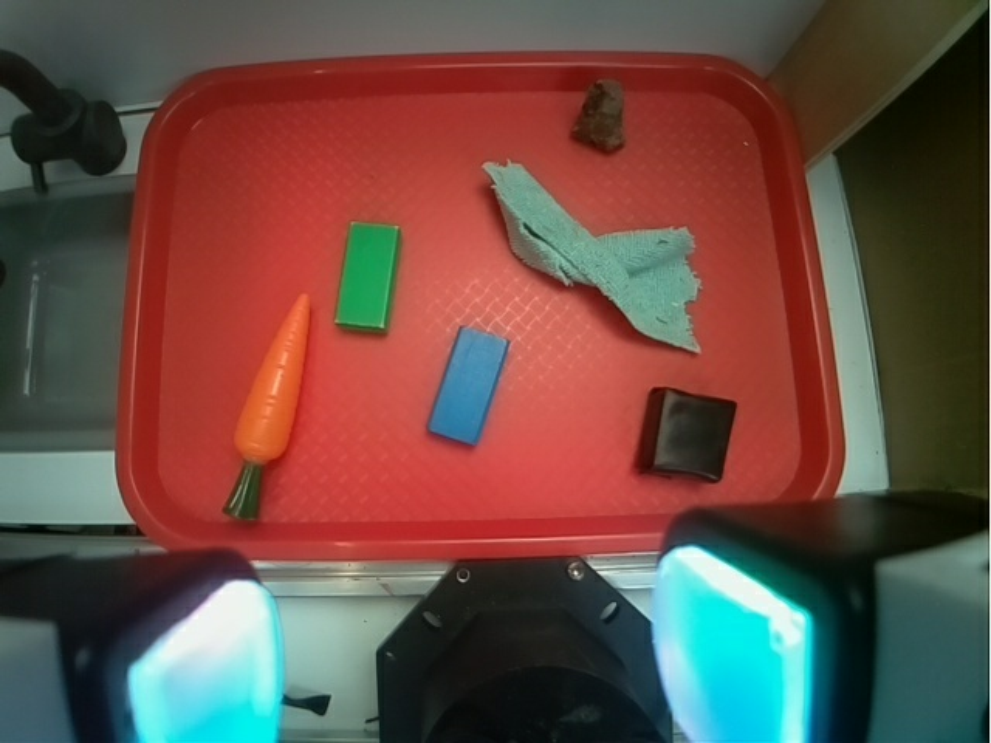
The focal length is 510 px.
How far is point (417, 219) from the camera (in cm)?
31.0
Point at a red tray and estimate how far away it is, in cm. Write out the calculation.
Position in the image: (463, 528)
Edges: (125, 316), (823, 298)
Span in the image = sqrt((823 - 125)^2 + (316 - 298)^2) = 698 px
True span ≈ 41.4 cm
Depth = focal length * true span / span in the image = 510 * 41.4 / 698 = 30.2 cm
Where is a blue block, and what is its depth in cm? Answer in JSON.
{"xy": [469, 384], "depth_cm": 28.3}
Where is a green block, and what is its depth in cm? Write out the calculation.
Position in the image: (369, 276)
Edges: (360, 331), (375, 225)
Span in the image = sqrt((375 - 360)^2 + (331 - 225)^2) = 107 px
True span ≈ 6.2 cm
Depth = focal length * true span / span in the image = 510 * 6.2 / 107 = 29.6 cm
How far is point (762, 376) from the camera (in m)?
0.302
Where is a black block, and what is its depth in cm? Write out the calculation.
Position in the image: (689, 434)
Edges: (644, 428), (729, 445)
Span in the image = sqrt((729 - 644)^2 + (445 - 428)^2) = 87 px
True span ≈ 4.6 cm
Depth = focal length * true span / span in the image = 510 * 4.6 / 87 = 27.0 cm
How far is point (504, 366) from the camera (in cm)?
28.8
